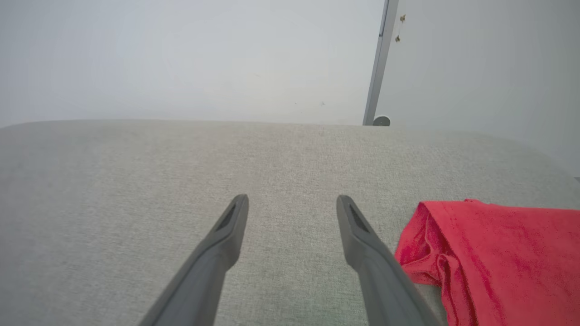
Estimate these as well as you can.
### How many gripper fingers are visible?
Two.

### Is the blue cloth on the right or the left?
The cloth is on the right, but it's red rather than blue.

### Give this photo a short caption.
An open robot gripper over a grey surface with a crumpled red cloth to the right.

### What distance is the spot at x=494, y=253 from the camera at in inches? A rough figure will do. Answer in JSON.
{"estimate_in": 6}

### What distance separates the spot at x=260, y=170 from the camera in inches? A rough figure will do. Answer in JSON.
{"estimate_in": 10}

### Let me check the distance from the spot at x=425, y=177 to the spot at x=494, y=253. [inches] A rough figure will do. Answer in JSON.
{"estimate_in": 5}

